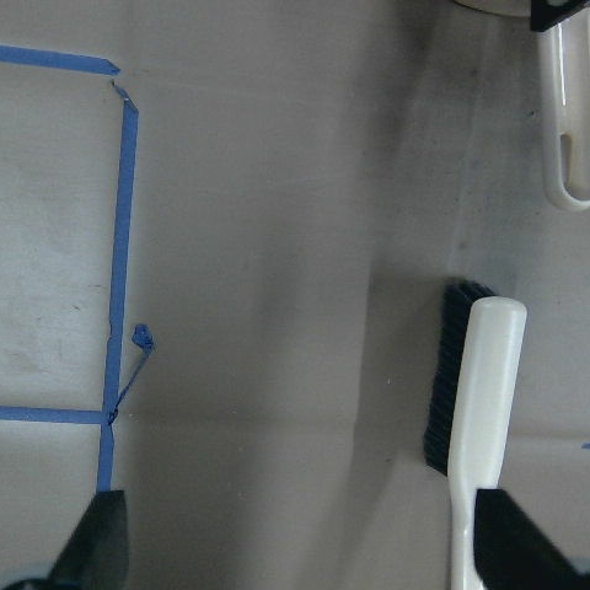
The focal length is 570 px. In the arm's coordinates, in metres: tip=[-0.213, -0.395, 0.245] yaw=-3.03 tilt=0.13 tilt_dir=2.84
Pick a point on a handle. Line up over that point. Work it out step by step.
Handle: pixel (495, 326)
Going straight down, the gripper lands at: (234, 322)
Error right in the picture ≈ 0.166 m
Error up in the picture ≈ 0.003 m
Picture right, in the arm's axes = (cos(yaw), sin(yaw)) = (cos(-3.03), sin(-3.03)) = (-0.994, -0.111)
Picture up, in the arm's axes = (-sin(yaw), cos(yaw)) = (0.111, -0.994)
Move = error right * picture right + error up * picture up = 0.166 * (-0.994, -0.111) + 0.003 * (0.111, -0.994) = (-0.165, -0.021) m
Goal = tip + move = (-0.213, -0.395) + (-0.165, -0.021) = (-0.378, -0.416) m
Distance to move = sqrt((-0.165)^2 + (-0.021)^2) = 0.166 m
Lined up to begin with (within 0.02 m)? 0.166 >= 0.02, so no
